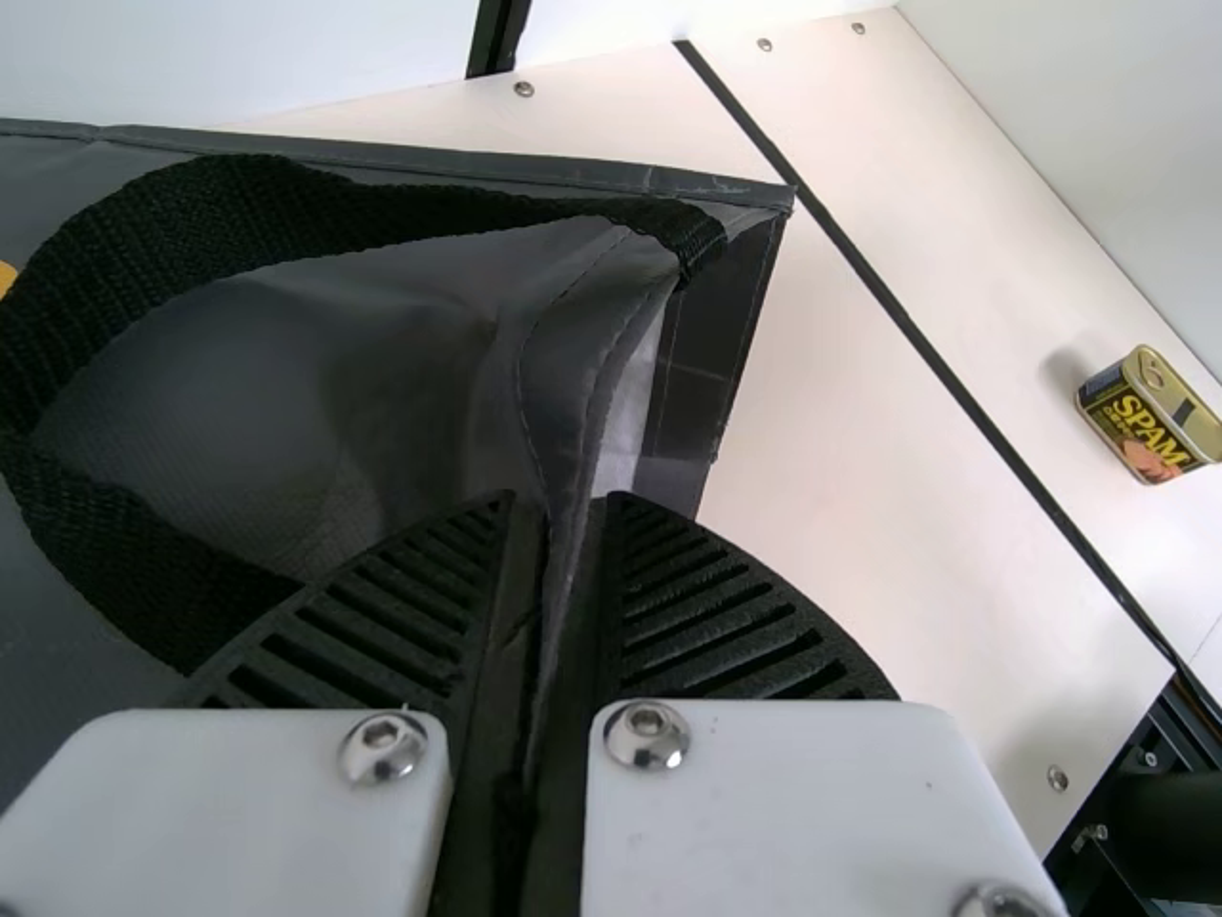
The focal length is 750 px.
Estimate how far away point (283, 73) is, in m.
0.423
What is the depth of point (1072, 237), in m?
0.686
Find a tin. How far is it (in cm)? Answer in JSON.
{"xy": [1142, 409], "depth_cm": 54.6}
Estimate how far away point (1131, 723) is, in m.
0.468
